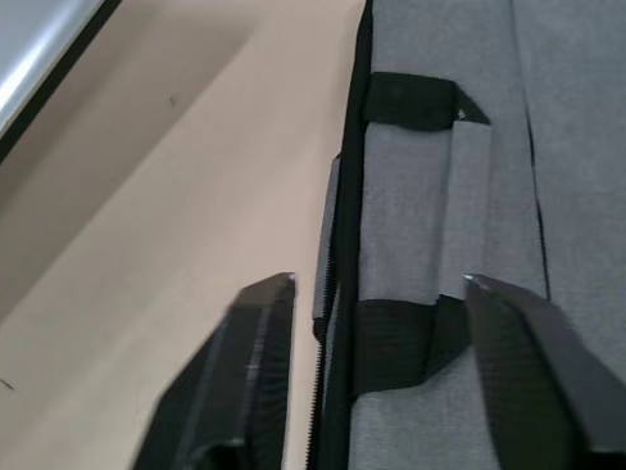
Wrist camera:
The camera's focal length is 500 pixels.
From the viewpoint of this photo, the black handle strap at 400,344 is 19.6 cm away.
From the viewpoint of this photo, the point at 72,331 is 24.0 cm away.
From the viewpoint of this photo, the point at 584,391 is 6.2 cm away.
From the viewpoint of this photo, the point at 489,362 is 8.8 cm away.
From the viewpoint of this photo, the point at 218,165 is 28.1 cm away.
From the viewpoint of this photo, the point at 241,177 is 27.3 cm away.
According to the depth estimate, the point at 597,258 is 20.4 cm from the camera.
